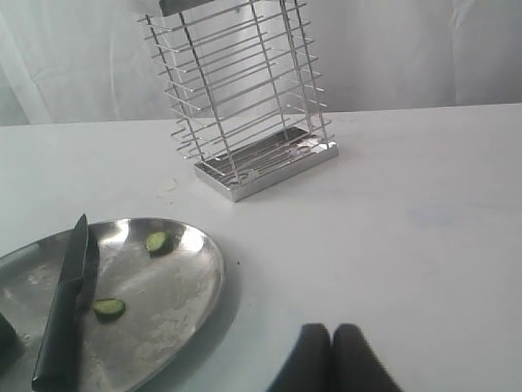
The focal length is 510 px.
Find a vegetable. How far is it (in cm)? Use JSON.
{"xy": [109, 310], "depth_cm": 40.9}
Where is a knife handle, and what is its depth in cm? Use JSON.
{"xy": [56, 370], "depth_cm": 34.5}
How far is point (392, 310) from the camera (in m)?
0.371
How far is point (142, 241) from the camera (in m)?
0.493
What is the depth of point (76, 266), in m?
0.448
